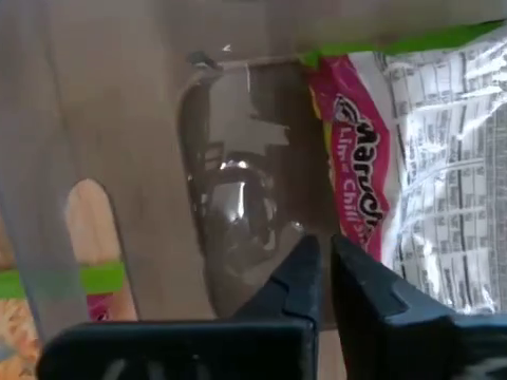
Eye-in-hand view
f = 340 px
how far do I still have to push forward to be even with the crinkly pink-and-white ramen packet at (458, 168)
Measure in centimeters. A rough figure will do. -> 2 cm
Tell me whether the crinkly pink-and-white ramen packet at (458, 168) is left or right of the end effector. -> right
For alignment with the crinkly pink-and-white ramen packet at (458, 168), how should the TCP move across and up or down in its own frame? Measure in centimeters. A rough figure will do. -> right 5 cm, up 2 cm
